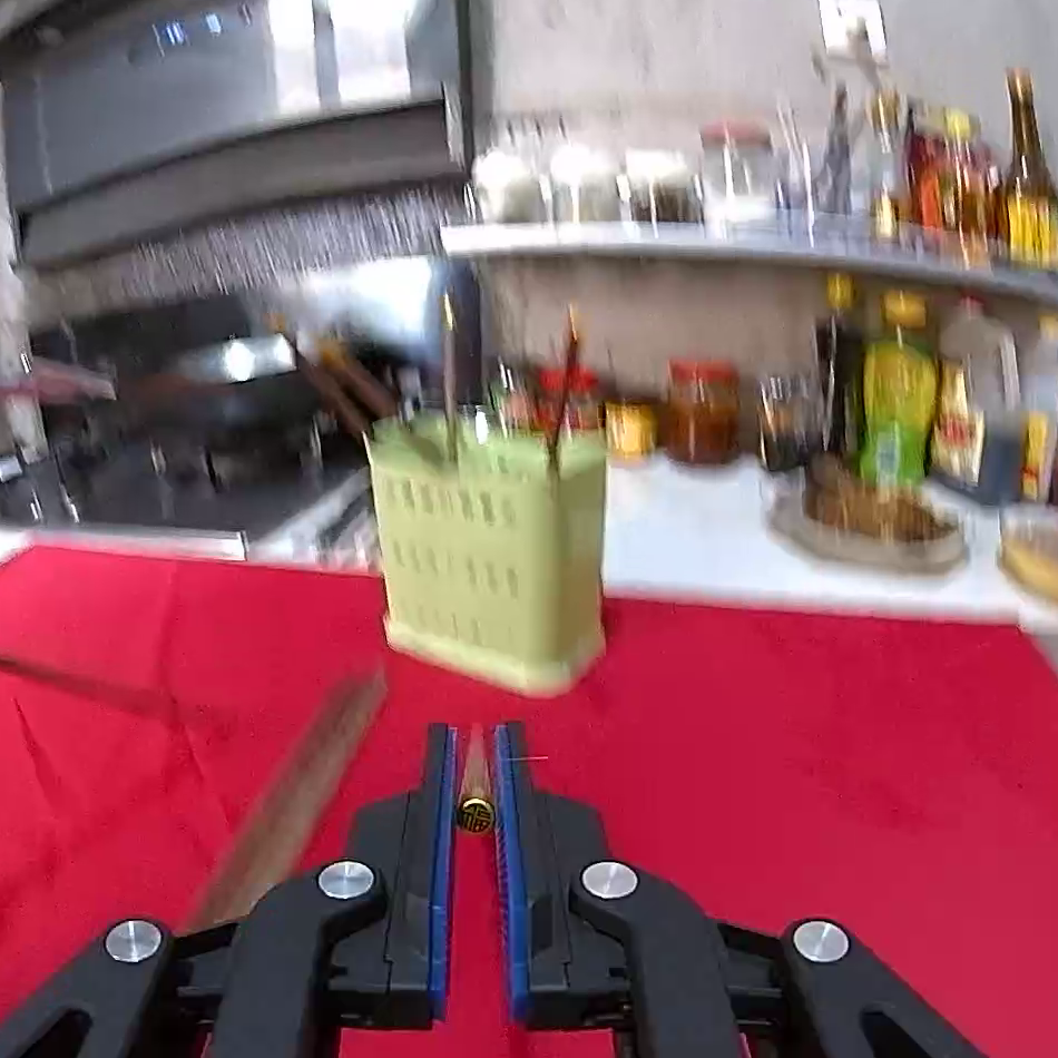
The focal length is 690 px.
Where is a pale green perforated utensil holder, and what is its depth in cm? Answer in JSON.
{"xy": [491, 545], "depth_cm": 38.8}
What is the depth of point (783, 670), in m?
0.40
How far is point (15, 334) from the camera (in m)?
1.13
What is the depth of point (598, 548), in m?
0.41
